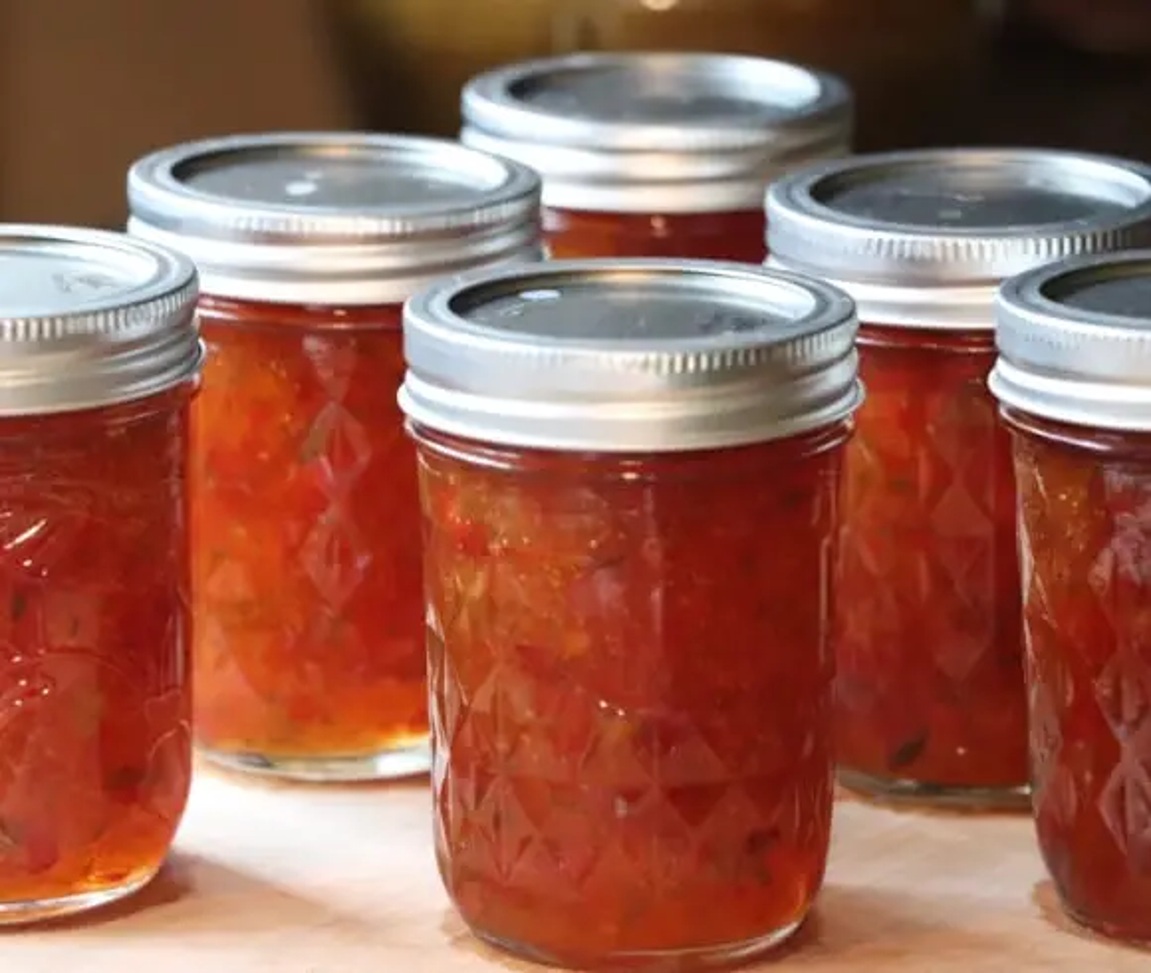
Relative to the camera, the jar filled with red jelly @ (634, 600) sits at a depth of 64 cm.
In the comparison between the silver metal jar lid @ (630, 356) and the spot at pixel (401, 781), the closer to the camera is the silver metal jar lid @ (630, 356).
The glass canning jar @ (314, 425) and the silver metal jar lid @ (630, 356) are 11 cm apart.
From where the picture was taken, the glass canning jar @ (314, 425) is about 72 cm away.
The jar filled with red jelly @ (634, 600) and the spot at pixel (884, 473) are 9 cm apart.
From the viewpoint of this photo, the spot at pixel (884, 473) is 72 cm away.
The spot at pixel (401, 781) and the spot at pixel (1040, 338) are 16 cm apart.
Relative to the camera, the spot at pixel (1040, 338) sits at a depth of 65 cm.
